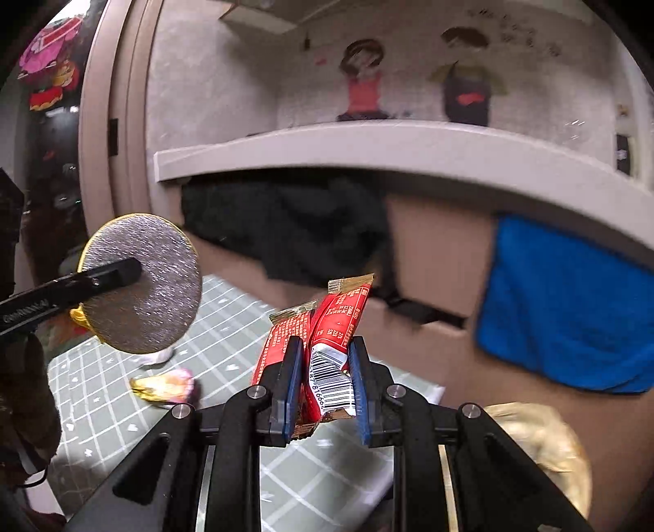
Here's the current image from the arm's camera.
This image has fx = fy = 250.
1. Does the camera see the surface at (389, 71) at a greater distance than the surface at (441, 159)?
yes
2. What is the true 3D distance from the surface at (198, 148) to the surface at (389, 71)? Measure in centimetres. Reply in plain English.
Looks like 75.9cm.
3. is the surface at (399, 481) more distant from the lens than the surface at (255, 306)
no
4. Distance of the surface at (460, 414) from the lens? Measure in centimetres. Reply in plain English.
It's 6.5cm away.
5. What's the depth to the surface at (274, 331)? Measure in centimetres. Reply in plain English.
Its depth is about 15.4cm.
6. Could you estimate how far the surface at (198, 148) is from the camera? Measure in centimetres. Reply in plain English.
Roughly 77.6cm.
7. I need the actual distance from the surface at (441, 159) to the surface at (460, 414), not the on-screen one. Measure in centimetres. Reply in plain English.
Roughly 22.6cm in a straight line.
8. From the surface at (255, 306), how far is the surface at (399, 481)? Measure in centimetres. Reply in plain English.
They're about 50.0cm apart.
